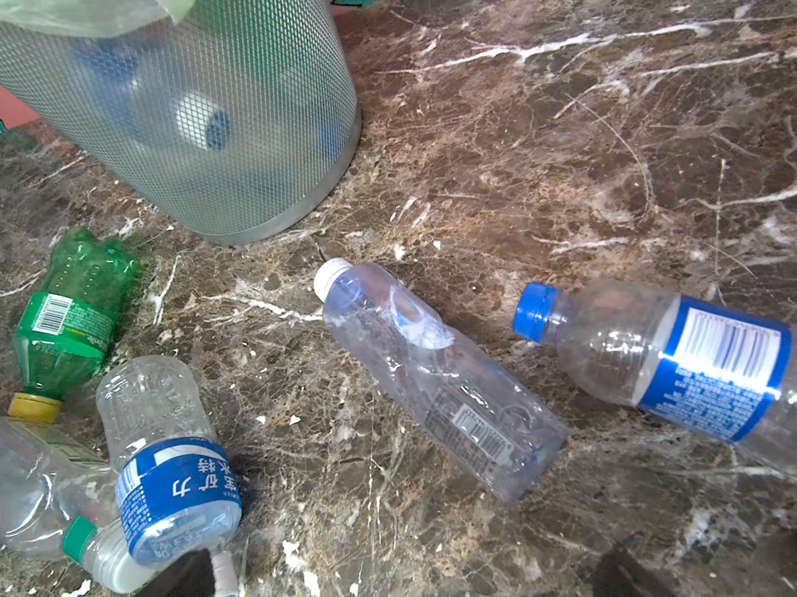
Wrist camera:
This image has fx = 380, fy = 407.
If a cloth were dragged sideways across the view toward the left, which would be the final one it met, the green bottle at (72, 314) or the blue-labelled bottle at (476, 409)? the green bottle
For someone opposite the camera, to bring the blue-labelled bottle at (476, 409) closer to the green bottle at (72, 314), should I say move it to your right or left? right
